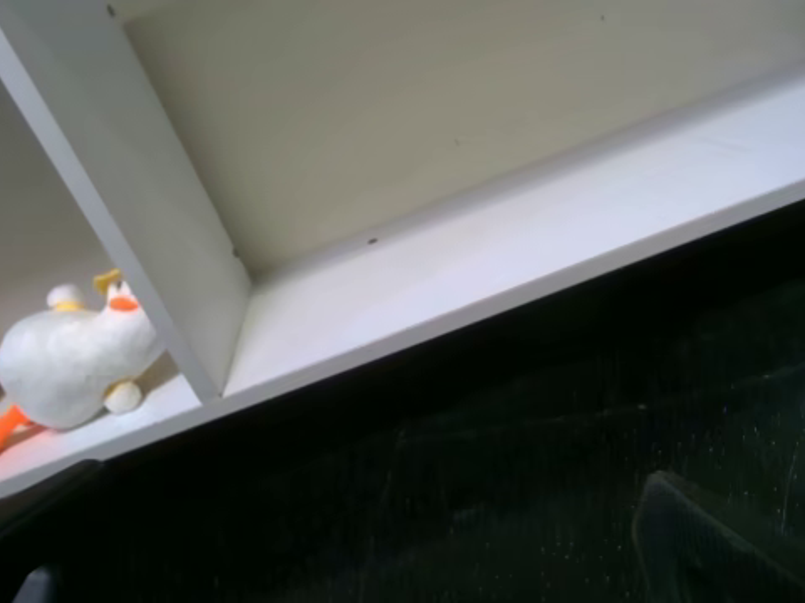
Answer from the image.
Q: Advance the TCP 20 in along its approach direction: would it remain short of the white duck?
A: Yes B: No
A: B: No
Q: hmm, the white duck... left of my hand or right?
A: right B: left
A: B: left
